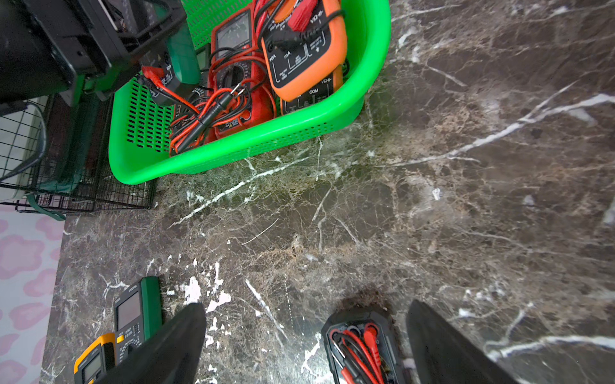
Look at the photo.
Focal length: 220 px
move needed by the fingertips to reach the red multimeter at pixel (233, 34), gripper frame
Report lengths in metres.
The move is 0.100 metres to the left, 0.138 metres up and 0.291 metres forward.
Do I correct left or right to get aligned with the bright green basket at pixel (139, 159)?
Left, judging by the image.
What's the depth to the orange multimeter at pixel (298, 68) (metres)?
Roughly 0.186 metres.
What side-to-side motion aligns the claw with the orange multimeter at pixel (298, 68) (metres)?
Should be 0.008 metres to the left.
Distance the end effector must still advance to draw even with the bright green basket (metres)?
0.234 metres from the fingertips.
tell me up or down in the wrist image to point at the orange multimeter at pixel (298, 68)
Up.
